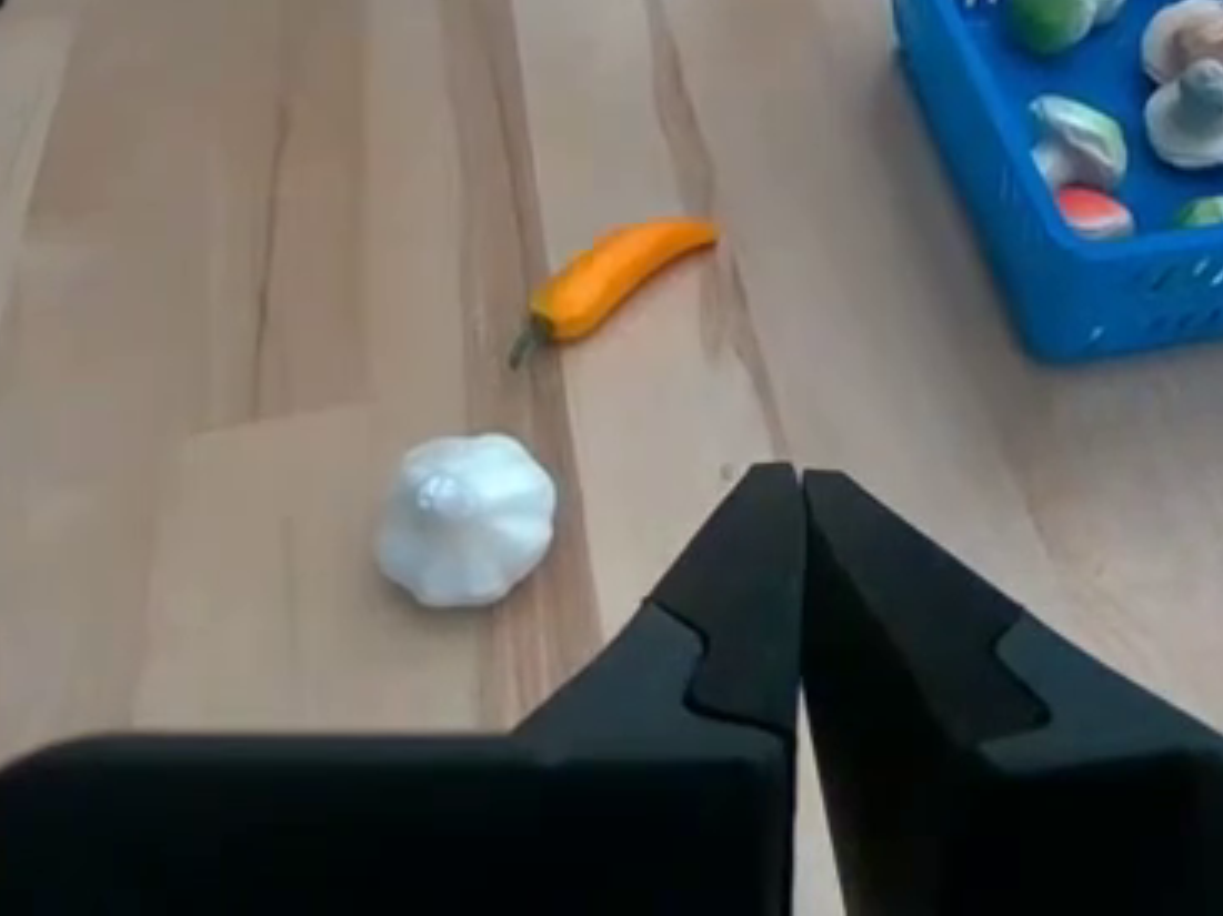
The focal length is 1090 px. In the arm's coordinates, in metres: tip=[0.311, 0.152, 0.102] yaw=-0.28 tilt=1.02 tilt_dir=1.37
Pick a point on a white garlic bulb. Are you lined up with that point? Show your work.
White garlic bulb: pixel (461, 521)
Where the gripper would land if lowered straight down: (835, 799)
Error right in the picture ≈ -0.067 m
Error up in the picture ≈ 0.045 m
Picture right, in the arm's axes = (cos(yaw), sin(yaw)) = (cos(-0.28), sin(-0.28)) = (0.961, -0.276)
Picture up, in the arm's axes = (-sin(yaw), cos(yaw)) = (0.276, 0.961)
Move = error right × picture right + error up × picture up = -0.067 × (0.961, -0.276) + 0.045 × (0.276, 0.961) = (-0.052, 0.062) m
Target = tip + move = (0.311, 0.152) + (-0.052, 0.062) = (0.259, 0.214) m
Distance to move = √((-0.052)² + 0.062²) = 0.081 m
Lined up (within 0.02 m)? 0.081 ≥ 0.02, so no
